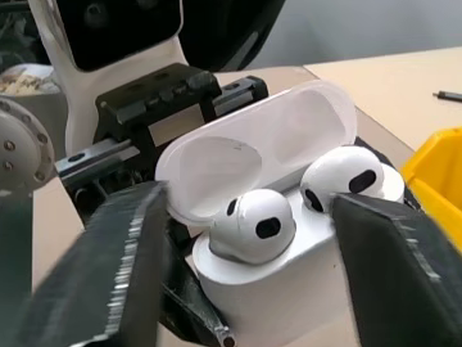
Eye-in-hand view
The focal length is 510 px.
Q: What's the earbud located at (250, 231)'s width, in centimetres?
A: 1.8 cm
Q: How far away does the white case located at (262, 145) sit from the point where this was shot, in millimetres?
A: 121 mm
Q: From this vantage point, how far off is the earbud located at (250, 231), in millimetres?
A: 107 mm
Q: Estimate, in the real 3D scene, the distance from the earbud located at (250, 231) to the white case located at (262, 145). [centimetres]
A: 2.4 cm
